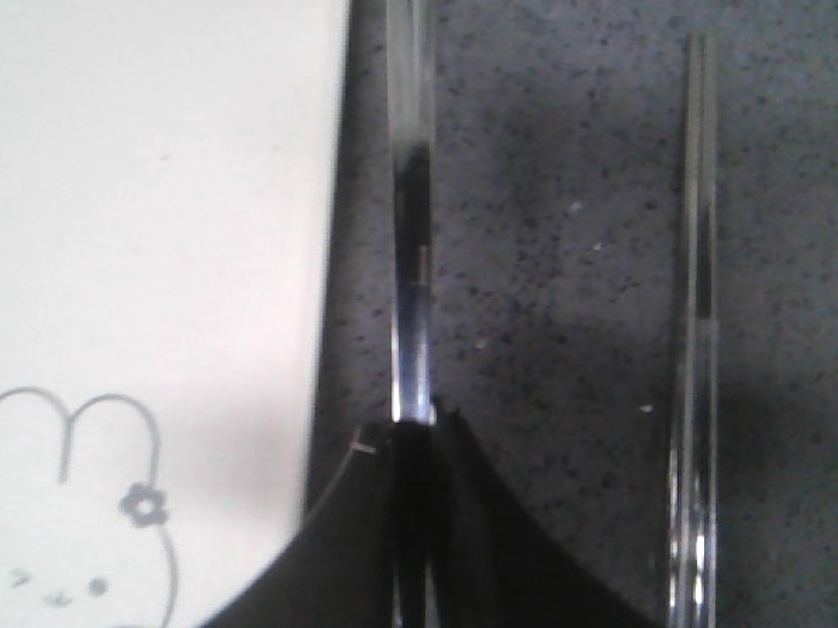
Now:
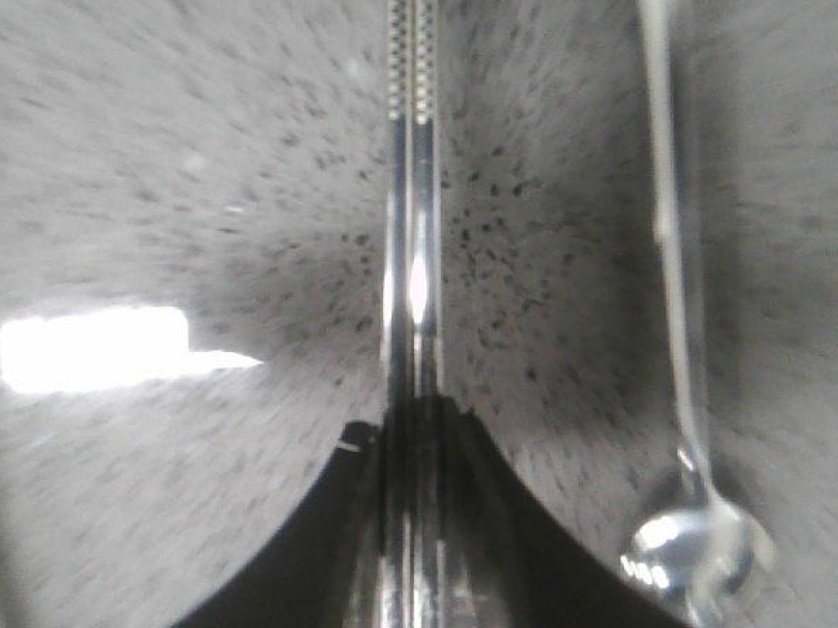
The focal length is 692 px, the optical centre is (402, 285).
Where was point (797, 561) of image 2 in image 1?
out of view
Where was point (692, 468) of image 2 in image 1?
out of view
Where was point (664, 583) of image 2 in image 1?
out of view
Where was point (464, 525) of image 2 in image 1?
on the gripper
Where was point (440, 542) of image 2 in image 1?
moved
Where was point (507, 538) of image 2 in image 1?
on the gripper
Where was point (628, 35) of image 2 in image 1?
out of view
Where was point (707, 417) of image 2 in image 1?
out of view
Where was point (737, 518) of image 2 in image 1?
out of view
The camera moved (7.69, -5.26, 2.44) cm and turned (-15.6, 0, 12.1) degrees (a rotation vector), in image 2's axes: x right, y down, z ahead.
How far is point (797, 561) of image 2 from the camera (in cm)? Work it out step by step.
Same point in image 1: out of view, so can't triangulate
Estimated depth ≈ 16.5 cm
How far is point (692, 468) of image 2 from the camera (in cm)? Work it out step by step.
Same point in image 1: out of view, so can't triangulate
Estimated depth ≈ 15.9 cm
